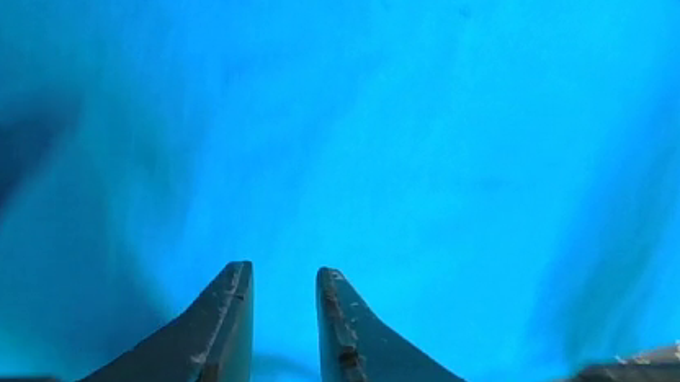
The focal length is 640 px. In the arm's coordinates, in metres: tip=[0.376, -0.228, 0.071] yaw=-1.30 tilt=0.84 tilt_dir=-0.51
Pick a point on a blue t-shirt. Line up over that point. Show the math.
Blue t-shirt: at (456, 56)
Where the gripper would land: (184, 227)
Error right in the image: about 0.113 m
Error up in the image: about 0.044 m
Image right, in the arm's axes = (cos(yaw), sin(yaw)) = (cos(-1.30), sin(-1.30)) = (0.267, -0.964)
Image up, in the arm's axes = (-sin(yaw), cos(yaw)) = (0.964, 0.267)
Move = error right * image right + error up * image up = 0.113 * (0.267, -0.964) + 0.044 * (0.964, 0.267) = (0.073, -0.097) m
Goal = tip + move = (0.376, -0.228) + (0.073, -0.097) = (0.449, -0.325) m
Distance to move = sqrt(0.073^2 + (-0.097)^2) = 0.121 m
Lined up before the move (within 0.02 m)? 0.121 >= 0.02, so no
